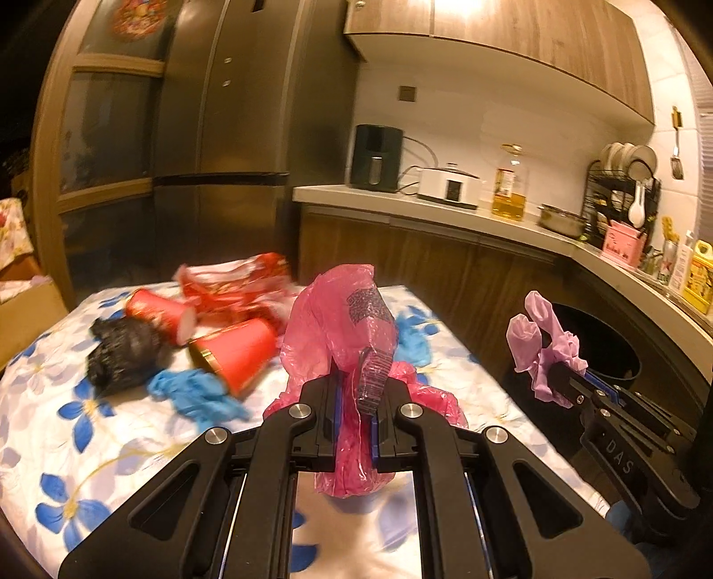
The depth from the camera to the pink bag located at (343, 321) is 0.105 metres.
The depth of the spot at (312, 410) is 0.078 metres.
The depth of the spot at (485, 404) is 0.288 metres.
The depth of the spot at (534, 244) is 0.742 metres.
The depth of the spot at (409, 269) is 0.916 metres.
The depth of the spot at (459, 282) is 0.883 metres.
